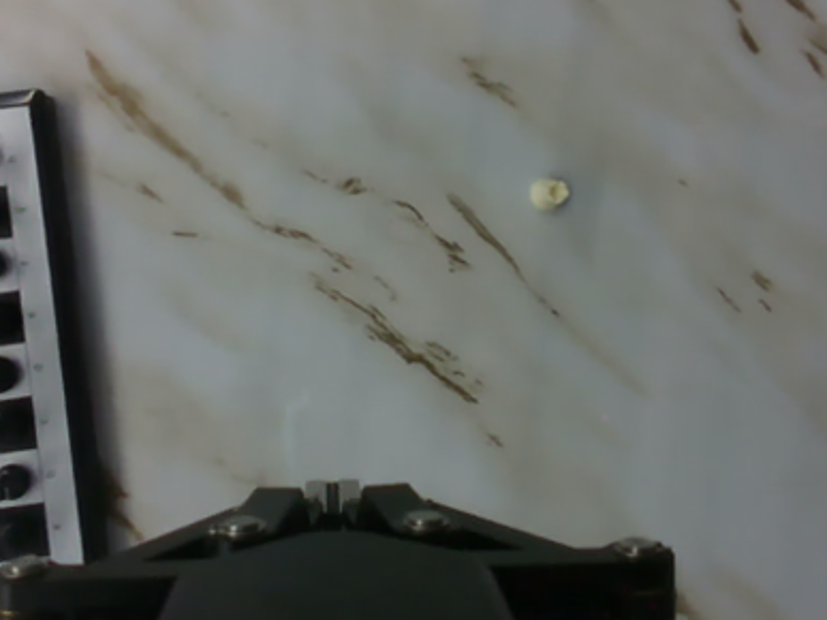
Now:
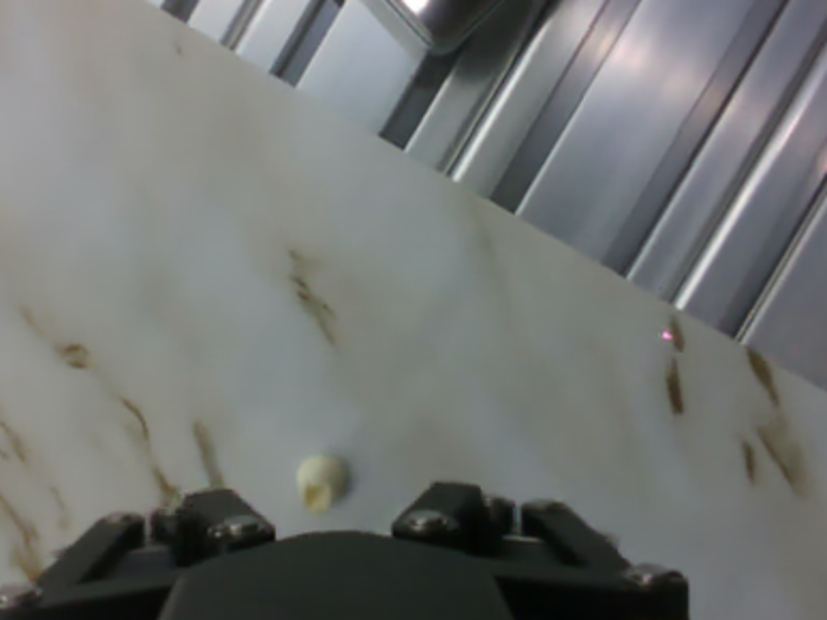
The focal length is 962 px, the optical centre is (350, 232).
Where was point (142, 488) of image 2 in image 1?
[432, 252]
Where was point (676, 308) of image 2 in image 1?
out of view
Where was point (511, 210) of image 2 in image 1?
out of view
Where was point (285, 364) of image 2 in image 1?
[491, 133]
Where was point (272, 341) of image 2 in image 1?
[476, 121]
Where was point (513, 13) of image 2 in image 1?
out of view
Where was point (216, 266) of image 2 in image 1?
[419, 89]
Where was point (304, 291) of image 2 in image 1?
[482, 81]
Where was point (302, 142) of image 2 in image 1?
out of view
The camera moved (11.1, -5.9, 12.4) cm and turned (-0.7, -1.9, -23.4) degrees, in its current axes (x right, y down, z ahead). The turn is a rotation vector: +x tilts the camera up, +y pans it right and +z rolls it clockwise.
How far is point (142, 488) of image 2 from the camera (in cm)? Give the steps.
In image 1: (432, 252)
Lens distortion: small
Without the rotation = (432, 252) rotated by (0.7, 1.9, 23.4) degrees = (451, 278)
Disparity in x = 451 - 142 = 309 px
Pixels from centre = 451 - 350 = 101 px
Depth = (focal length * move right - pixels from centre * move ahead) / disparity = (962 * 11.1 - 101 * 12.4) / 309 = (10678.2 - 1252.4) / 309 = 9425.8 / 309 = 30.5 cm
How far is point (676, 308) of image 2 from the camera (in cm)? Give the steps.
In image 1: out of view, so can't triangulate
Depth ~ 30.0 cm
